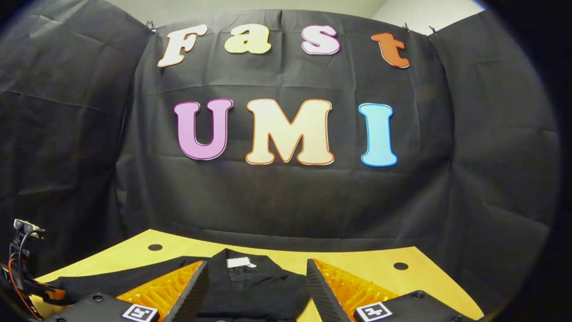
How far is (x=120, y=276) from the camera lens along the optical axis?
325mm

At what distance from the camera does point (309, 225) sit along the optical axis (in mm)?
857

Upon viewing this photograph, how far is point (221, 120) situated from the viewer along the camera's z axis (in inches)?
34.15

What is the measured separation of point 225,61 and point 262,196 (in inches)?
29.34

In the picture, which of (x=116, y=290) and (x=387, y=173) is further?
(x=387, y=173)

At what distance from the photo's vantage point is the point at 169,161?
0.873m

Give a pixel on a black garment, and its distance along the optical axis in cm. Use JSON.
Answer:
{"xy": [247, 312], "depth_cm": 31.0}

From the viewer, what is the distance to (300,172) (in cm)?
84.8

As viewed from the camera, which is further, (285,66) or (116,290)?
(285,66)

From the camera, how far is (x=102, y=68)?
63.7 cm

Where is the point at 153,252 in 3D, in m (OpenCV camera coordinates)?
(-0.428, 0.332, 0.515)

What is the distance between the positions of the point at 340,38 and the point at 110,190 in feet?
4.790

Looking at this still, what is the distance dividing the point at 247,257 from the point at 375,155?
2.206 ft

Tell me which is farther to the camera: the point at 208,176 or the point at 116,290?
the point at 208,176

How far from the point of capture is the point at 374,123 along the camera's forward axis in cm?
83.3

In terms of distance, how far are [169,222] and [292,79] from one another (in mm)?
966

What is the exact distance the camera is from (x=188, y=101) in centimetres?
87.5

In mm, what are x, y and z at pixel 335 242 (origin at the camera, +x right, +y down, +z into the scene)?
(235, 405, 861)
